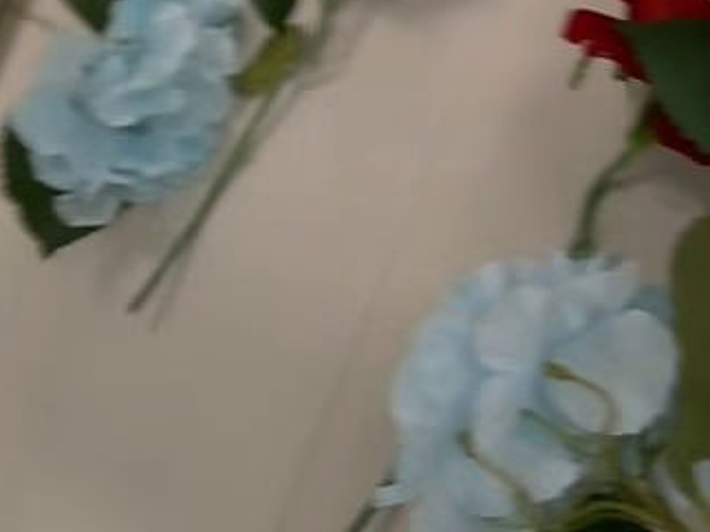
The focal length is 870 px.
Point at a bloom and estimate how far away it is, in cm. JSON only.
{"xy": [483, 438], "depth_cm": 25.3}
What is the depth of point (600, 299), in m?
0.26
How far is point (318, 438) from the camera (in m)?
0.42
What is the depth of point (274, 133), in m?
0.49
